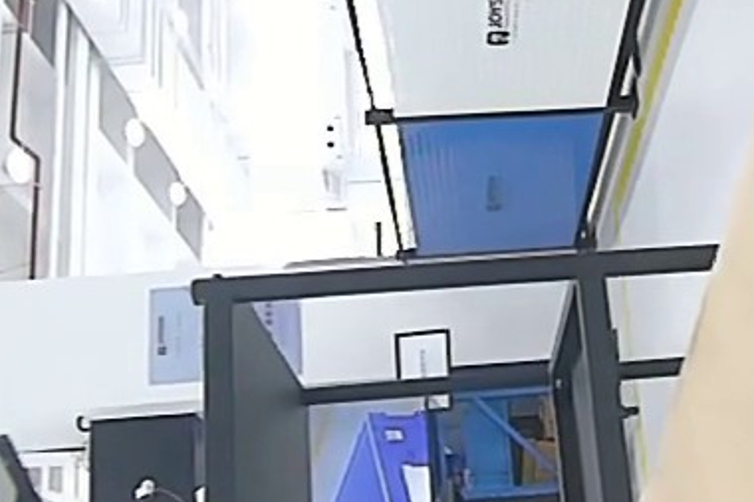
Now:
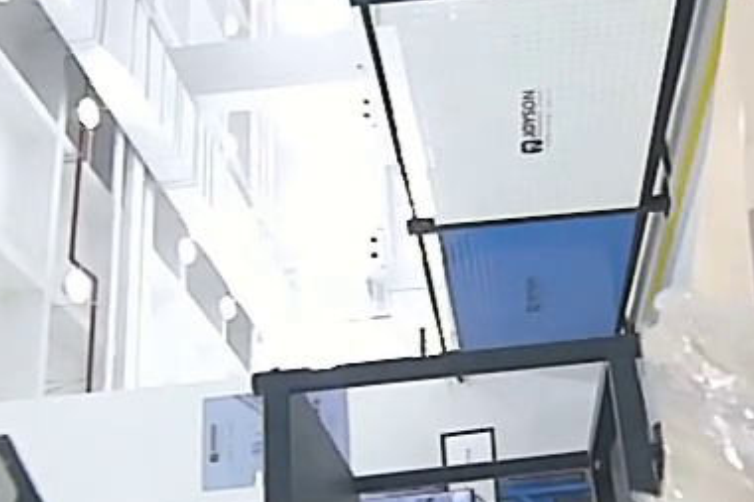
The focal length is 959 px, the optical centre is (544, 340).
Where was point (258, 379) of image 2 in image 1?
[202, 287]
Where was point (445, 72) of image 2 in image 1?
out of view
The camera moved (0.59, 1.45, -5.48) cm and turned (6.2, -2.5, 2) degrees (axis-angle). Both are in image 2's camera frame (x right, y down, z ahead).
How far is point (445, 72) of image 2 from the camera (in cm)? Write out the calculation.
Match in image 1: out of view, so can't triangulate
Depth by eye ≈ 264.1 cm
